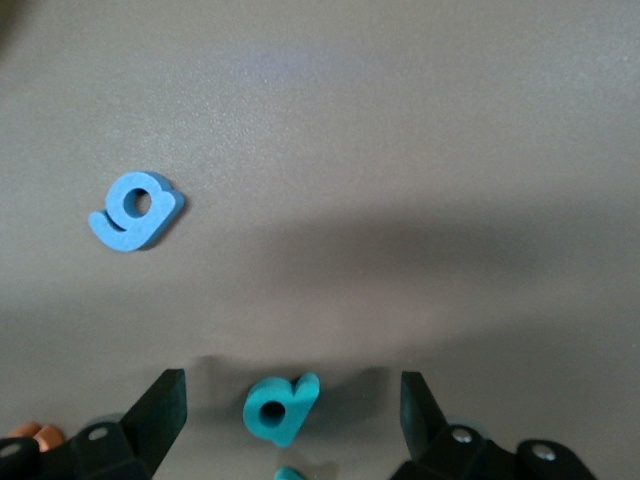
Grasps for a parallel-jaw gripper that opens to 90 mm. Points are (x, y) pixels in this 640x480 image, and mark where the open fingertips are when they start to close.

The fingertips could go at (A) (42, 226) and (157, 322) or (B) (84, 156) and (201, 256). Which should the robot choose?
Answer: B

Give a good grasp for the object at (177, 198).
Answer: [[94, 171], [183, 251]]

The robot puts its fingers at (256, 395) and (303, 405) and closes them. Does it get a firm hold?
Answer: No

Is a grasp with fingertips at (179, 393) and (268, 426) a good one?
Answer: No

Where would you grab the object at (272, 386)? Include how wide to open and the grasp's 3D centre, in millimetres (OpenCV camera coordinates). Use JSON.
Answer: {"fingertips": [[223, 384], [337, 416]], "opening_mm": 49, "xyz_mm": [-18, 66, 161]}

